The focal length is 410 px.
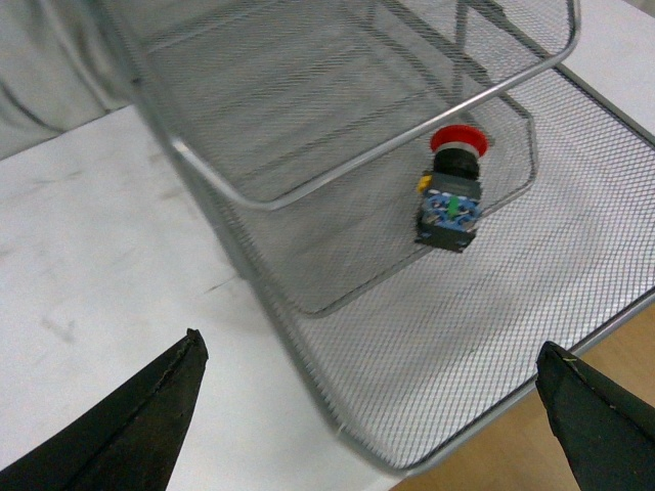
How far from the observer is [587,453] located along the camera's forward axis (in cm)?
8.2

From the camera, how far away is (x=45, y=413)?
1.038ft

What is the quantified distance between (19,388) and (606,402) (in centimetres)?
40.0

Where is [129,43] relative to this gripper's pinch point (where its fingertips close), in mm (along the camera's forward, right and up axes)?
(138, -126, 145)

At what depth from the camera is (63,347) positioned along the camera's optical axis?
0.341m

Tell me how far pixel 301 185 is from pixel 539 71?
157 millimetres

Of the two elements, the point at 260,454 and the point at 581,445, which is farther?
the point at 260,454

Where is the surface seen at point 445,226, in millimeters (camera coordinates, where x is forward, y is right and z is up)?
(250, 73, 15)

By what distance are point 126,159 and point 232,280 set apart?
199 mm

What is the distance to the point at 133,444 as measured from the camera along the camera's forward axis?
7.2 cm

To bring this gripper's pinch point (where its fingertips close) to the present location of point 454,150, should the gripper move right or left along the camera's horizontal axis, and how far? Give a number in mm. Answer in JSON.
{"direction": "right", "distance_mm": 75}

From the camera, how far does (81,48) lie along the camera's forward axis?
1.272ft

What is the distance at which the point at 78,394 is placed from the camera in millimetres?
322

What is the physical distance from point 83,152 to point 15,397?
0.845 feet

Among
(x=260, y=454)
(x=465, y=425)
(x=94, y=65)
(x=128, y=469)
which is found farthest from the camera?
(x=94, y=65)

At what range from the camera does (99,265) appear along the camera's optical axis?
377 mm

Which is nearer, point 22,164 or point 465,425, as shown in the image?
point 465,425

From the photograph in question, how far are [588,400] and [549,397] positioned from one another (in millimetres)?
14

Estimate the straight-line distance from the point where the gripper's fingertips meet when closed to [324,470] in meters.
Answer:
0.225

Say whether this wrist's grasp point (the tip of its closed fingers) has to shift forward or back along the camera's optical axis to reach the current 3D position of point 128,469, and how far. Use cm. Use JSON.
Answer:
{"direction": "back", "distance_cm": 3.0}

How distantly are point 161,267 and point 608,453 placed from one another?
1.177ft

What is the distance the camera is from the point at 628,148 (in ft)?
0.813

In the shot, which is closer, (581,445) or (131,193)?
(581,445)

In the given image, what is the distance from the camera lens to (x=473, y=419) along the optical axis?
20.2 centimetres

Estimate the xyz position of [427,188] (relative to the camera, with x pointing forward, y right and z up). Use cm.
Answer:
(25.7, 6.3, 4.0)

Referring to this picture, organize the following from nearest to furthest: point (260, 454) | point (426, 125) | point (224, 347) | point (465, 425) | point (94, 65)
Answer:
1. point (465, 425)
2. point (426, 125)
3. point (260, 454)
4. point (224, 347)
5. point (94, 65)

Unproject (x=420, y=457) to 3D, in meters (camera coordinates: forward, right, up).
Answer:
(0.185, 0.042, -0.094)
